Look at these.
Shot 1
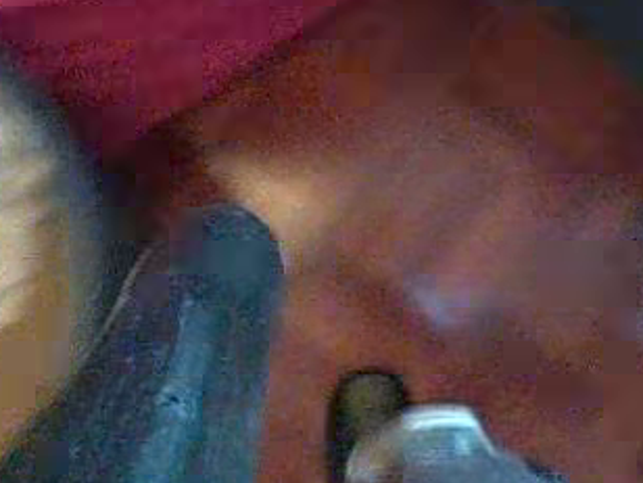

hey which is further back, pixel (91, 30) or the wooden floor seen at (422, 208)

the wooden floor seen at (422, 208)

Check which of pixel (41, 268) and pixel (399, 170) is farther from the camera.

pixel (399, 170)

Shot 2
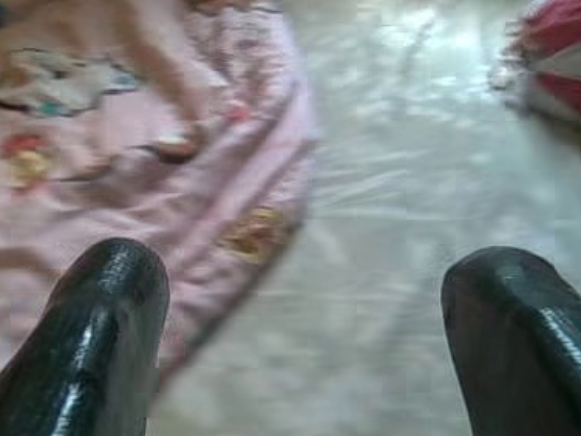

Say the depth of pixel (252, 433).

45.0 centimeters

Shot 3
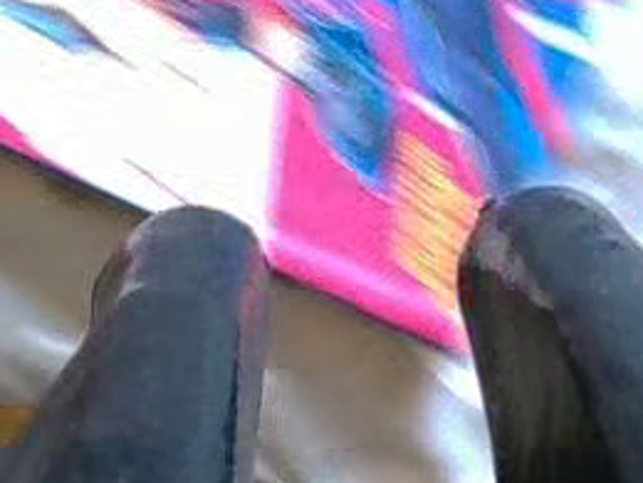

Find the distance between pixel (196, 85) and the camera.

23.7 centimeters

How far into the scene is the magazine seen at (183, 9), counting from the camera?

23.9 centimeters

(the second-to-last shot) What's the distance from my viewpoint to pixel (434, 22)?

107.7 centimeters

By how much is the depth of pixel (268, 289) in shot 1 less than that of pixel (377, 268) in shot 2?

51.7 centimeters

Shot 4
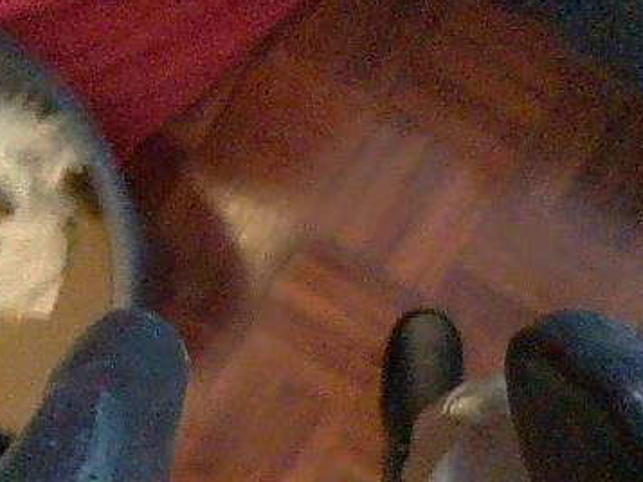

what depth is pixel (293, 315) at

63.7 centimeters

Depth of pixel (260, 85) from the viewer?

64.6 centimeters

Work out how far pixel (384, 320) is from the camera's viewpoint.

63.9 centimeters

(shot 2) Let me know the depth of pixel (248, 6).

95.0 centimeters

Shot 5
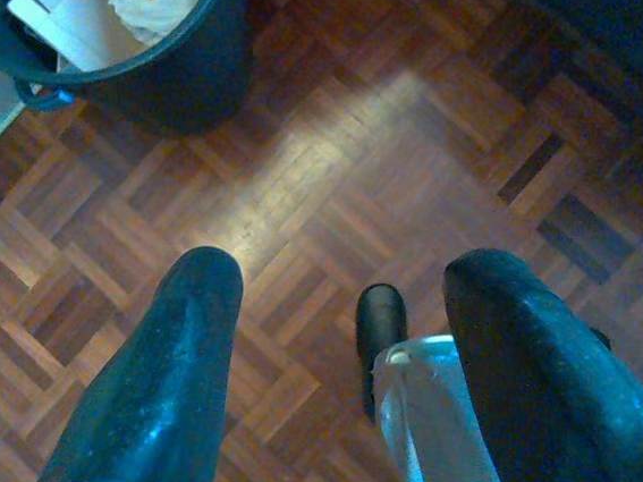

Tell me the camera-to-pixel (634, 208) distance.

65.9 centimeters

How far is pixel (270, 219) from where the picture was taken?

66.0 centimeters

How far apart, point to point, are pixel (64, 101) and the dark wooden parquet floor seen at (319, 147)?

33.3 centimeters

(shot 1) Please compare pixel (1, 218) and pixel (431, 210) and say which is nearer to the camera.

pixel (1, 218)

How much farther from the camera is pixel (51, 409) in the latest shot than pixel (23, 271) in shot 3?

38.9 centimeters

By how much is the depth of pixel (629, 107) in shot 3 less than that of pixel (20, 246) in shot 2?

26.3 centimeters

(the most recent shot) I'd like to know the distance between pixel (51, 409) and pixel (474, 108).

76.0 centimeters

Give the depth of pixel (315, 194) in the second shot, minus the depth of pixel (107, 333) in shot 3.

62.5 centimeters

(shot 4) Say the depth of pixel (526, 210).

64.8 centimeters

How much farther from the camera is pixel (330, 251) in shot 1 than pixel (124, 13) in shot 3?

39.4 centimeters

